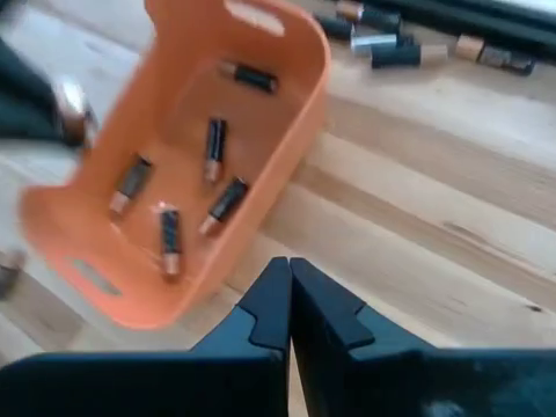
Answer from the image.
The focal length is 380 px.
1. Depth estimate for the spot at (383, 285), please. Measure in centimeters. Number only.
25.1
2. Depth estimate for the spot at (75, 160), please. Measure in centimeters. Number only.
33.0
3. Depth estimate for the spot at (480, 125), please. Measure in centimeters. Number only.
25.2
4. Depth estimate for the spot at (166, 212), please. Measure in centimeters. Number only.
29.1
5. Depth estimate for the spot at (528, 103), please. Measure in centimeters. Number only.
24.7
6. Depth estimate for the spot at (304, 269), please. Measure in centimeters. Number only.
9.6
